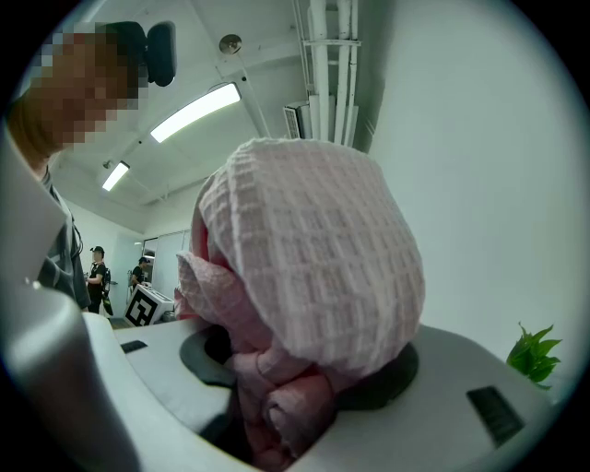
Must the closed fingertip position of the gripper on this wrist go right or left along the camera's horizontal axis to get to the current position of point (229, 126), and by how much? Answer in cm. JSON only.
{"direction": "left", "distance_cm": 106.6}

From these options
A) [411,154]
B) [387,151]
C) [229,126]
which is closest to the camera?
[411,154]

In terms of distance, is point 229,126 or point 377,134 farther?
point 229,126

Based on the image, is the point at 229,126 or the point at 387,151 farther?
the point at 229,126

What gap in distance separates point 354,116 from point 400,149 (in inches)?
26.88

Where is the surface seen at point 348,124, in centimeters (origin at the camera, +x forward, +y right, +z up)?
(119.3, 53.6, 119.5)

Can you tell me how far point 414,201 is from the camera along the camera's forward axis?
825mm

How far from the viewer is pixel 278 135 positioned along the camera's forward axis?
201.9 centimetres

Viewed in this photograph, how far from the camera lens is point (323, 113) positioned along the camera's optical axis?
43.70 inches

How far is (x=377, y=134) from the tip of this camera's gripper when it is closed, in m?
1.714

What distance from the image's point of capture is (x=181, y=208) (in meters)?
2.757

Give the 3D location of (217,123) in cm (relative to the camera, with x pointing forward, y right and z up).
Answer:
(161.7, -123.3, 175.1)

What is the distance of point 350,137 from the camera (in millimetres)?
1384

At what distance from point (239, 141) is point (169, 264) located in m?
2.889

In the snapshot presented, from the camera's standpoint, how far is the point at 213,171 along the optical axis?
102.02 inches

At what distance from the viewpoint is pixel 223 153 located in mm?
2229

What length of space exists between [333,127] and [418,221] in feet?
4.279

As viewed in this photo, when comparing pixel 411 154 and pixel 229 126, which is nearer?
pixel 411 154

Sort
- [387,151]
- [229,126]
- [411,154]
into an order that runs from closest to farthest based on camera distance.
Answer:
1. [411,154]
2. [387,151]
3. [229,126]

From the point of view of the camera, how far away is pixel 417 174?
0.735m

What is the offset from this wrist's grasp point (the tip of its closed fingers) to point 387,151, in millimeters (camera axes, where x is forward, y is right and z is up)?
(923, 836, 844)

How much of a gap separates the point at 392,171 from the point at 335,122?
80.4 cm

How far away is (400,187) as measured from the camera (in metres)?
0.966

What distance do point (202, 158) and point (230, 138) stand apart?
0.777m

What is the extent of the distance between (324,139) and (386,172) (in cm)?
79.9

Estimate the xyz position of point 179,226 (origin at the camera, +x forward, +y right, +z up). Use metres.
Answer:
(2.642, -2.710, 0.260)
